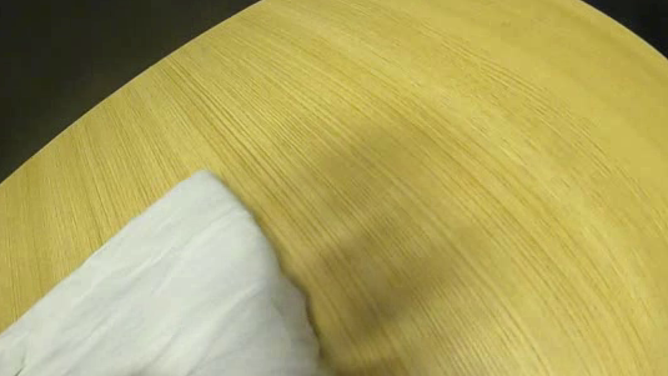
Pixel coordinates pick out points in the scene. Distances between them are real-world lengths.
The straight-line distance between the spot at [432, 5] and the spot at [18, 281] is 54.2 centimeters.
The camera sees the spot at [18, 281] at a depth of 28.2 centimeters.
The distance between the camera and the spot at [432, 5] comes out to 39.2 centimeters.
